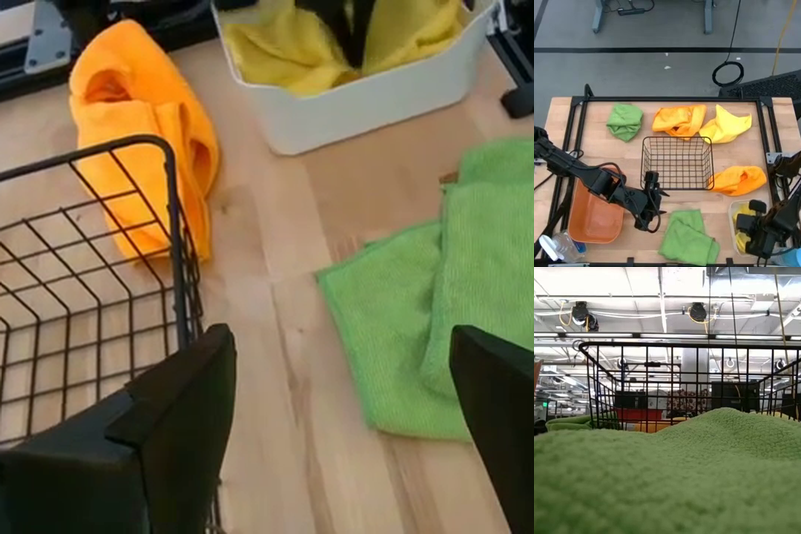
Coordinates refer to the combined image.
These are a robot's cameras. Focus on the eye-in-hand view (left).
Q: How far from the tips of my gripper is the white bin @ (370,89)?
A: It's 299 mm.
